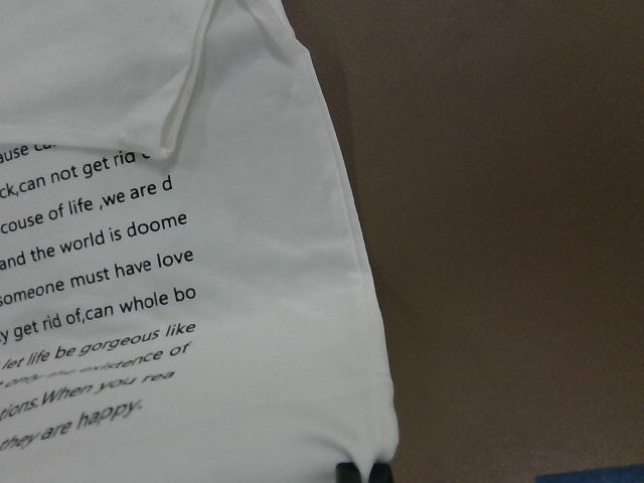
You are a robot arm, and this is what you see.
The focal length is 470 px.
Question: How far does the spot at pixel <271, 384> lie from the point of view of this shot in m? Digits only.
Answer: 0.229

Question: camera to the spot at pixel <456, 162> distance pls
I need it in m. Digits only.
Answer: 0.262

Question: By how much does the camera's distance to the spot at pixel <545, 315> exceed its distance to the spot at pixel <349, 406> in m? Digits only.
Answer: 0.057

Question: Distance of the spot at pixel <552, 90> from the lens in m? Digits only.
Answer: 0.254

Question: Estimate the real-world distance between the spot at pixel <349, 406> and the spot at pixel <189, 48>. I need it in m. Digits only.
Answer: 0.223

